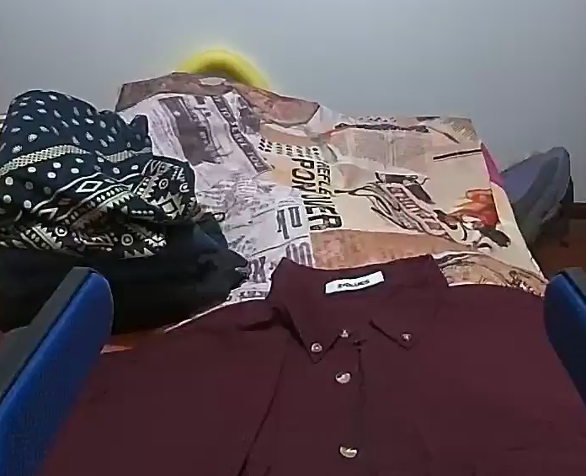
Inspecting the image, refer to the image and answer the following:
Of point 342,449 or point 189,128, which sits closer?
point 342,449

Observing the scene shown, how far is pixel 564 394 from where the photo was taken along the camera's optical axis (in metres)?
0.38

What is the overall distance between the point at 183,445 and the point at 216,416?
0.04 metres

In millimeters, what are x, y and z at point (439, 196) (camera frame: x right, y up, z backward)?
(271, 72, -928)

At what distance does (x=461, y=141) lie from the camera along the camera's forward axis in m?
1.03

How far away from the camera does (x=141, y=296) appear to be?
52.3cm

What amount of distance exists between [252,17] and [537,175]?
1094 mm

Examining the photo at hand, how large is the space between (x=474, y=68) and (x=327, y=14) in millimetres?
563

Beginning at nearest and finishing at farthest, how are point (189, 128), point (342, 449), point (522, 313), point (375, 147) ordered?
point (342, 449)
point (522, 313)
point (189, 128)
point (375, 147)

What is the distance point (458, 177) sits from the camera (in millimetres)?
971

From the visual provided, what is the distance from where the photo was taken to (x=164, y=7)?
1512 mm

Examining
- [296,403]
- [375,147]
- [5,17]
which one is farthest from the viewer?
[5,17]

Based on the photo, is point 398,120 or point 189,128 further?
point 398,120

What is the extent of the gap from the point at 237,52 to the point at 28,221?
1.31 meters

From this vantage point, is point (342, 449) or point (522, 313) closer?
point (342, 449)

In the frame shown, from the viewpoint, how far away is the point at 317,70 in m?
1.66

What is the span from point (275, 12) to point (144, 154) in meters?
1.15

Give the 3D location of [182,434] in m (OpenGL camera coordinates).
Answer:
(-0.084, -0.153, -0.371)

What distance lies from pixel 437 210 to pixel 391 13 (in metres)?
0.96

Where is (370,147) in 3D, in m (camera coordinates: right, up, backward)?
(0.146, 0.172, -0.965)

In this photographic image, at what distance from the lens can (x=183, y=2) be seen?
4.953 ft

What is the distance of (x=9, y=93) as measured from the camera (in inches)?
63.95

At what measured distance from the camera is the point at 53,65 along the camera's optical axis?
5.195 ft
